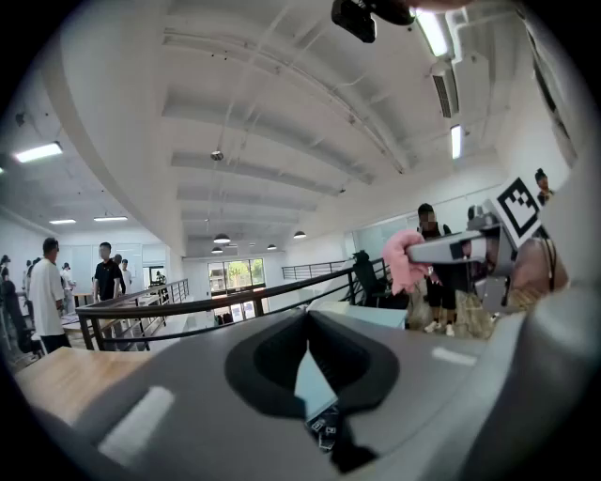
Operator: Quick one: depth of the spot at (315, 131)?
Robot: 2.61 m
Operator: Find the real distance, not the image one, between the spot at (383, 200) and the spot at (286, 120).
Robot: 4.14 m
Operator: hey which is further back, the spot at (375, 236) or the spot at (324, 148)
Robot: The spot at (375, 236)
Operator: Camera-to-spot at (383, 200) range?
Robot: 4.71 m
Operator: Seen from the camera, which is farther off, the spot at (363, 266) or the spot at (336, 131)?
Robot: The spot at (336, 131)
